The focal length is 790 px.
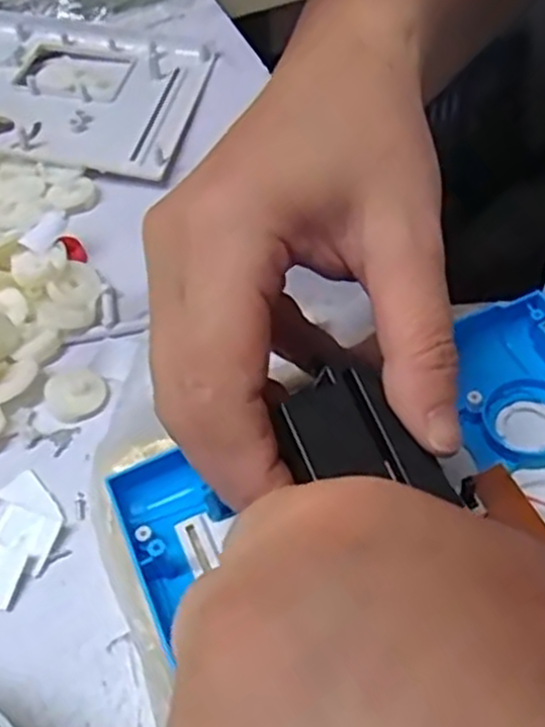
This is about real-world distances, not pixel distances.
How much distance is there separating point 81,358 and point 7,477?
0.199 feet

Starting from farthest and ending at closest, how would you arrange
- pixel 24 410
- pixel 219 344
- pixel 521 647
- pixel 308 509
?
pixel 24 410 > pixel 219 344 > pixel 308 509 > pixel 521 647

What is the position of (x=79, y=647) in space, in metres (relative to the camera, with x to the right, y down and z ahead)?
(-0.062, 0.092, 0.262)

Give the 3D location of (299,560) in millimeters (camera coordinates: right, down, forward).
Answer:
(4, 30, 121)

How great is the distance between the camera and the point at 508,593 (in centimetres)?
10.6

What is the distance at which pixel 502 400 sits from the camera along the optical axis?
0.872 ft

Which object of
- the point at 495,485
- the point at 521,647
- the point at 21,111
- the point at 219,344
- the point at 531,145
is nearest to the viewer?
the point at 521,647

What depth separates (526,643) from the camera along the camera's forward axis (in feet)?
0.328

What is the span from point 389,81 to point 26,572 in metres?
0.199

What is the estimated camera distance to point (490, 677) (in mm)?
98

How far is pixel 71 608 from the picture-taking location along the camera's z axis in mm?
271

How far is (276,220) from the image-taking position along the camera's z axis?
19.4 centimetres

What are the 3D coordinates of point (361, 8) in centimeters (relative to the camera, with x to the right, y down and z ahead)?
(2.7, -10.7, 24.0)

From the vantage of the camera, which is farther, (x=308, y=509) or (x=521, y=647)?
(x=308, y=509)

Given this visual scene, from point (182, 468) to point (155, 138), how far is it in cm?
21.6

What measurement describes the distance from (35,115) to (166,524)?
271mm

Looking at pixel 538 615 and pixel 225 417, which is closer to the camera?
pixel 538 615

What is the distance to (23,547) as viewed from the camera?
280 millimetres

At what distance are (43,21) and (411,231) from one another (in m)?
0.369

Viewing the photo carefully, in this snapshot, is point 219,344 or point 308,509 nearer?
point 308,509

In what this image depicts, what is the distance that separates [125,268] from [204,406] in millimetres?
197

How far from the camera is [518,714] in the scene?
9.4 cm

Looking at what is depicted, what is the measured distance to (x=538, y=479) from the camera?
0.813 ft
